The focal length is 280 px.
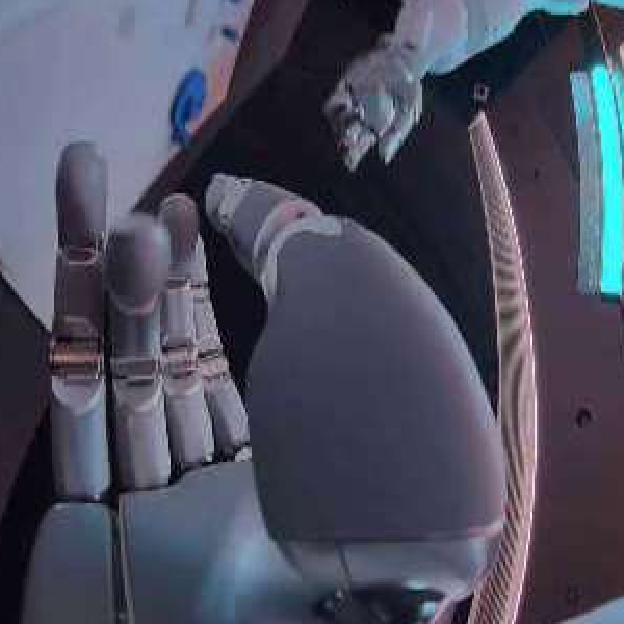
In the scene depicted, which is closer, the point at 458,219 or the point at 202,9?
the point at 202,9

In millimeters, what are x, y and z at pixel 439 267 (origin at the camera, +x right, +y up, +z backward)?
(709, 188, -1473)

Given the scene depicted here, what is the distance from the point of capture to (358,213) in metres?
1.186

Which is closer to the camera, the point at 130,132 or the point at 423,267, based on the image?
the point at 130,132

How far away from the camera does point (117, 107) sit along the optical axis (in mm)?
158

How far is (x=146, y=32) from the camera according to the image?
0.141 m

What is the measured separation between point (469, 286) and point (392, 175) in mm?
742

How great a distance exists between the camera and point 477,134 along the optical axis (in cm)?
242.8

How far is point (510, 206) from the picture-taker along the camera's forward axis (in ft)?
6.398

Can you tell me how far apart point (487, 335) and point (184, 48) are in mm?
1953

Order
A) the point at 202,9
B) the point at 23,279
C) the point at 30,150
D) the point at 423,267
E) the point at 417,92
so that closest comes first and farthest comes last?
the point at 30,150, the point at 23,279, the point at 202,9, the point at 417,92, the point at 423,267

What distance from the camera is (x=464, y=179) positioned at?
2069mm

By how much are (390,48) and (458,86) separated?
2.744m

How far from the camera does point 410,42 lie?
0.286 metres

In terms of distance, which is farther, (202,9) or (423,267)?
(423,267)

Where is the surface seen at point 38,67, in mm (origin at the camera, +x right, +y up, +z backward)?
(-133, 99, -73)

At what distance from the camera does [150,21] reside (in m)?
0.138

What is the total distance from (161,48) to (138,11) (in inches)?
2.10

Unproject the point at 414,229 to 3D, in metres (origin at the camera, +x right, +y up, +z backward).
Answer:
(0.548, 0.336, -1.414)

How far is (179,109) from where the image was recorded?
9.89 inches

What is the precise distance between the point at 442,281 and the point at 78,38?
5.255 feet

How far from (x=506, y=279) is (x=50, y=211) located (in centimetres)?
233.2

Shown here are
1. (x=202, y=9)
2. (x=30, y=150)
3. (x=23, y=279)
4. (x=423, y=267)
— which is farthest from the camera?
(x=423, y=267)
